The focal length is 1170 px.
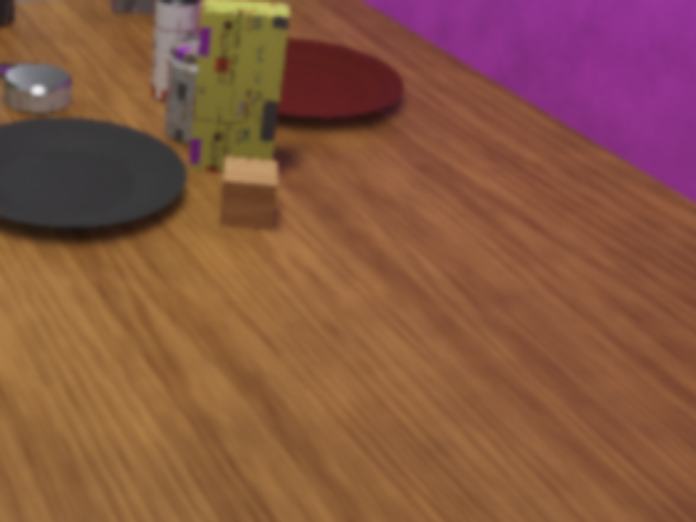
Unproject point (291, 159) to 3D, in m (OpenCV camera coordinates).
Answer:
(-0.063, -0.114, 1.342)

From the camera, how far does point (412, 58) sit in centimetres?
166.6

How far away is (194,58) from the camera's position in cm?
128.2

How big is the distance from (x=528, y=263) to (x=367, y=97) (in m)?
0.383

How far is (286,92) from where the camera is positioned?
58.94 inches

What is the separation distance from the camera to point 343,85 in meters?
1.541

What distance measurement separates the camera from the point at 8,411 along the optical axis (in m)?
0.890

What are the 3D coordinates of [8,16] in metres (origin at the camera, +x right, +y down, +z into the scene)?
(-0.470, -0.346, 1.585)

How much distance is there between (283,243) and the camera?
3.861 ft

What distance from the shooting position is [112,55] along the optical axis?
154.8 cm

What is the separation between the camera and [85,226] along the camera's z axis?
3.637 feet
